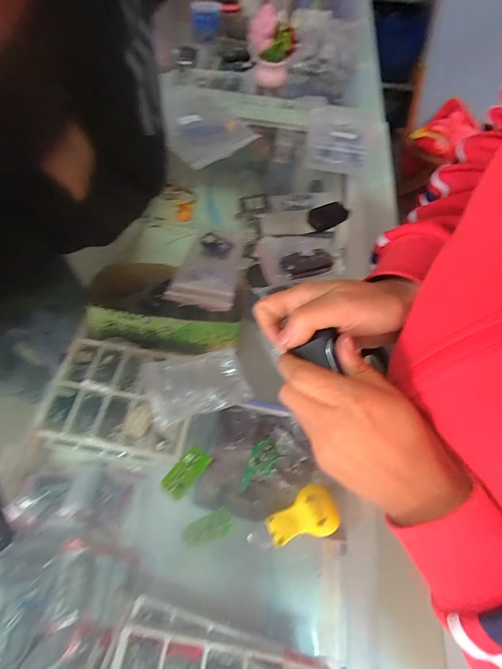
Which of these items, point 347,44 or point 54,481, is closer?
point 54,481

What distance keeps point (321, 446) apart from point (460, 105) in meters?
1.528

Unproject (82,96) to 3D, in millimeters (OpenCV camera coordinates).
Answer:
(-143, -203, 294)

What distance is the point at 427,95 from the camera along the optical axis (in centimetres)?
120.6

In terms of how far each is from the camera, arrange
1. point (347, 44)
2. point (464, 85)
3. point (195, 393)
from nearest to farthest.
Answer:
point (195, 393)
point (347, 44)
point (464, 85)

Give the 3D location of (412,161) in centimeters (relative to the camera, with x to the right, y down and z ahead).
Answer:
(54.5, -58.2, 116.4)

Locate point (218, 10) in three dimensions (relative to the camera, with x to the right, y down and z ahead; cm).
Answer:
(-7.6, -74.7, 79.6)

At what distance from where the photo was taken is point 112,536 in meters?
0.510

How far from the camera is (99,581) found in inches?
17.92

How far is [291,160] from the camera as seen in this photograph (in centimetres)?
88.7

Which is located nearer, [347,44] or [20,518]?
[20,518]

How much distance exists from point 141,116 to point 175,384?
0.881ft

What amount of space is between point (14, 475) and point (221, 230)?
0.630 metres

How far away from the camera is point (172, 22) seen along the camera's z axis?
2.543 feet

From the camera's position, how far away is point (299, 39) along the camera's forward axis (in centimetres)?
72.7

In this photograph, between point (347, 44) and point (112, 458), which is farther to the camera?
point (347, 44)

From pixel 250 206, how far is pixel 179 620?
809 mm

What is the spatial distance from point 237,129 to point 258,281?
263mm

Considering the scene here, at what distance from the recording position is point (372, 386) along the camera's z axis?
0.207 metres

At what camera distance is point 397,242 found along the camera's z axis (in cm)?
25.9

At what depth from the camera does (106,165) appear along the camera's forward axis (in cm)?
36.2

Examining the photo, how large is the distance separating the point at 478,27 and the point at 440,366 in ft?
5.079

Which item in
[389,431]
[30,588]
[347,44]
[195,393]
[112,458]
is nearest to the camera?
[389,431]
